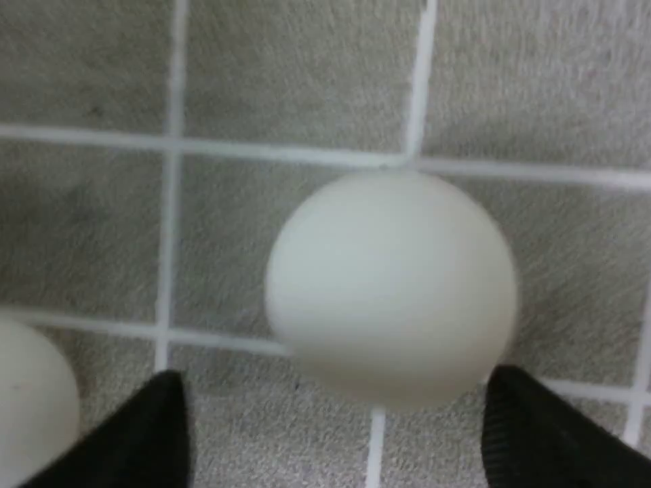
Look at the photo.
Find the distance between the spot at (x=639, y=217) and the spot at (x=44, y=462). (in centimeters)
Looks like 12.1 centimeters.

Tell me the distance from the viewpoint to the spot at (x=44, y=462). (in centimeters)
That's 11.9 centimeters.

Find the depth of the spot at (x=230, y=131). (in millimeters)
Depth: 122 millimeters.

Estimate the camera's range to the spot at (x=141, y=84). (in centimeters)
It's roughly 12.4 centimeters from the lens.

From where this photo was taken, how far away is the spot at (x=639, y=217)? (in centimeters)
I'd estimate 11.2 centimeters.

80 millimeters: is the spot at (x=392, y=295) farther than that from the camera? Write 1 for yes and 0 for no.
1

